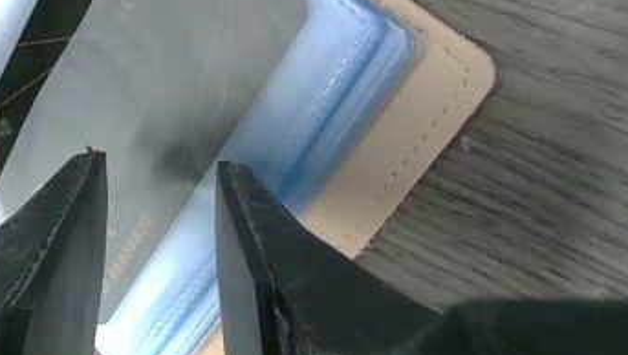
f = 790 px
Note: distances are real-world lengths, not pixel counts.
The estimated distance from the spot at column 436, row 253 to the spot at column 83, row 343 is 6.5cm.
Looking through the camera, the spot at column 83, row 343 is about 12.2cm away.
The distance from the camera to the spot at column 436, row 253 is 15.0cm.
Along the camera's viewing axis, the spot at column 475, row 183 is 14.4cm out.
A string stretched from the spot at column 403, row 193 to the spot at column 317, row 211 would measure 1.7cm.
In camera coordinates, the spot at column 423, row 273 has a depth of 15.2cm.
